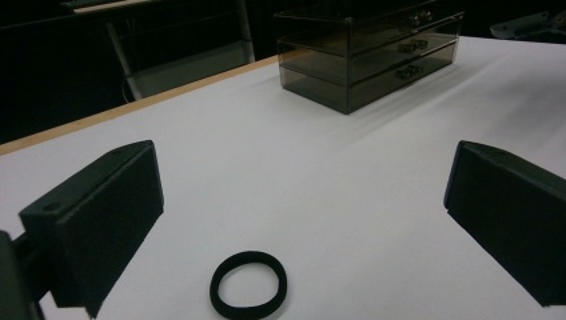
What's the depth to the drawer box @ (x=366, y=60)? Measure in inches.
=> 12.9 in
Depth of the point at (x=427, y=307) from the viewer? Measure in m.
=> 0.156 m
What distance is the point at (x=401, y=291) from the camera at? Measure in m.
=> 0.165 m
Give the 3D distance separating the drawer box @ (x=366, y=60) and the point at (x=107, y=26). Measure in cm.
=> 150.6 cm
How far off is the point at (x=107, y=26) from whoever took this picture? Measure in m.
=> 1.379 m
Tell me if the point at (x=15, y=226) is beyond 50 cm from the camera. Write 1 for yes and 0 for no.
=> 0
